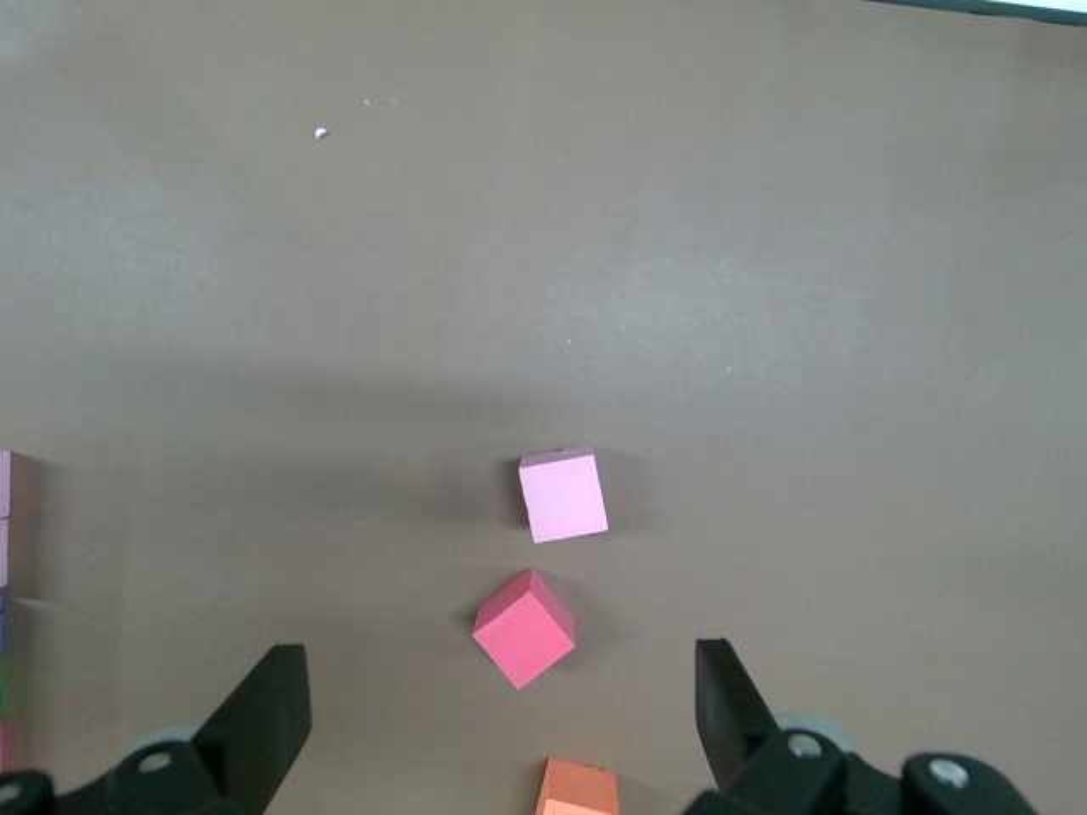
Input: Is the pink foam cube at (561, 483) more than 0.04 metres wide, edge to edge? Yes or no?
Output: Yes
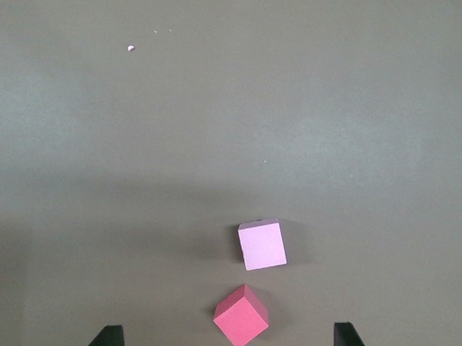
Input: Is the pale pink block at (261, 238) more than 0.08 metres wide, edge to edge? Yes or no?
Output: No
